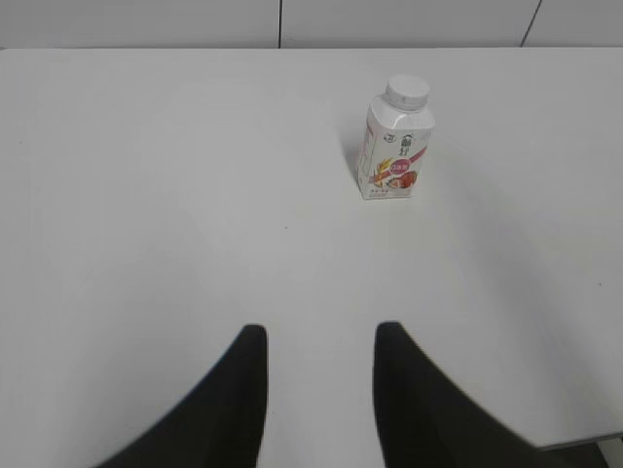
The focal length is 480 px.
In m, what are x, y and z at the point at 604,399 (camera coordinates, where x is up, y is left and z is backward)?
(-0.130, -0.210, -0.347)

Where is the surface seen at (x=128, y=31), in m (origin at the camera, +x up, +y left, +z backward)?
(0.242, 0.238, -0.627)

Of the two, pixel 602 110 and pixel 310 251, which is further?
pixel 602 110

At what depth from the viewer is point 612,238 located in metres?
0.457

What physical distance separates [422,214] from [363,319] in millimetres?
135

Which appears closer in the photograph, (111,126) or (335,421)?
(335,421)

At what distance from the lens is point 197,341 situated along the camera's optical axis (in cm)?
35.9

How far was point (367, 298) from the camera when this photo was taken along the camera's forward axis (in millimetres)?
394

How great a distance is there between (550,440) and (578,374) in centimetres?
6.0

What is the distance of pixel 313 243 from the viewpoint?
432 millimetres

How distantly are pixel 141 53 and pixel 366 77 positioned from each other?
30.1 centimetres

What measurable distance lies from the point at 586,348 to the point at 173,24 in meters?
0.584

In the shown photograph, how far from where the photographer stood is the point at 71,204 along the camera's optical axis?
0.447m

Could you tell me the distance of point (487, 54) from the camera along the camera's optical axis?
2.286 ft

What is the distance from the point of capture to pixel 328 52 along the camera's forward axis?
67.6 cm

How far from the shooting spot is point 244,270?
40.7 cm

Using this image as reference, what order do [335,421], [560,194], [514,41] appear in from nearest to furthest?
[335,421] → [560,194] → [514,41]

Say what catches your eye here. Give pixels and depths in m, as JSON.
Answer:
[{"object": "yili changqing bottle", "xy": [394, 150], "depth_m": 0.427}]
